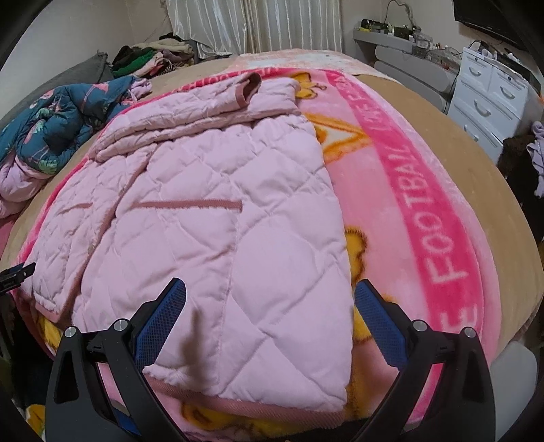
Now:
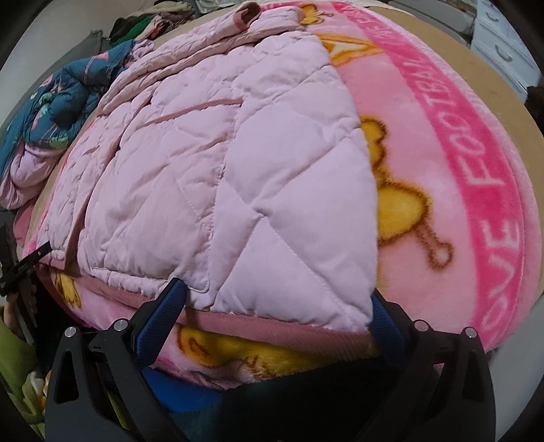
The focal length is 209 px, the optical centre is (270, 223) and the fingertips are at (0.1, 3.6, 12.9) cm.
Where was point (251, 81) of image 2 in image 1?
[251, 183]
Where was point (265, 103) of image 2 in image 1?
[263, 213]
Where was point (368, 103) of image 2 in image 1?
[353, 211]
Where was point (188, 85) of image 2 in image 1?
[187, 165]
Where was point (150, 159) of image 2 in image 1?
[157, 257]
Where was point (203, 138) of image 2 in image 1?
[208, 247]
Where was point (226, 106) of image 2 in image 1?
[227, 211]
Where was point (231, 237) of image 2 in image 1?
[242, 350]
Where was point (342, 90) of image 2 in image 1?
[333, 203]
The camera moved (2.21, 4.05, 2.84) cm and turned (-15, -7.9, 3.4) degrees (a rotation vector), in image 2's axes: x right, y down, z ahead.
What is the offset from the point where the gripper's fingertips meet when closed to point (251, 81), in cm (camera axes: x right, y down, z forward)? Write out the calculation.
Same point in image 1: (251, 183)
Lens distortion: too large to triangulate
Depth by eye ≈ 16.5 cm
Right of the camera ≈ -1.7 cm
Down from the camera ≈ -13.6 cm
From the fingertips = (right, down, depth) - fingertips = (-1.7, -13.6, 16.5) - (0.1, 3.6, 12.9) = (-1.8, -17.2, 3.6) cm
Is that point where the fingertips would close? no
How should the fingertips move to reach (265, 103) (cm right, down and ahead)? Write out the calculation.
Same point in image 1: (263, 213)
Lens distortion: too large to triangulate
Depth by eye ≈ 14.8 cm
Right of the camera ≈ -0.4 cm
Down from the camera ≈ -9.7 cm
From the fingertips = (right, down, depth) - fingertips = (-0.4, -9.7, 14.8) - (0.1, 3.6, 12.9) = (-0.5, -13.3, 1.9) cm
Is that point where the fingertips would close? no
